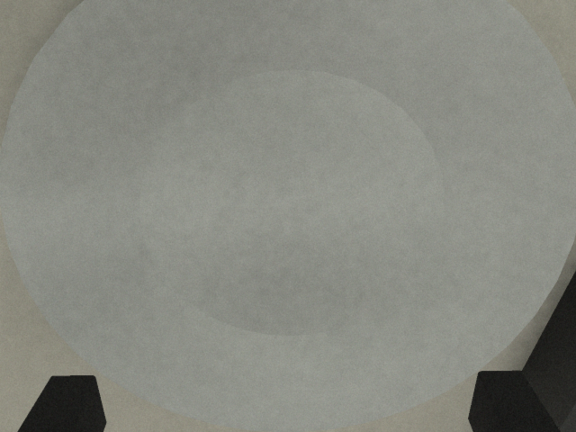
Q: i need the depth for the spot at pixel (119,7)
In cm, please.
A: 16.0cm
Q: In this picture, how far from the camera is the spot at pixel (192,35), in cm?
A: 17.1cm
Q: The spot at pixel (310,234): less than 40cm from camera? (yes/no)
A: Yes
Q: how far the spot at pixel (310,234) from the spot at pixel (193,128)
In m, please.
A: 0.063m
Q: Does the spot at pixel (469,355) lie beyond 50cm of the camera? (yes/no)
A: No
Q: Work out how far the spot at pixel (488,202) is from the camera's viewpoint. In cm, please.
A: 20.6cm
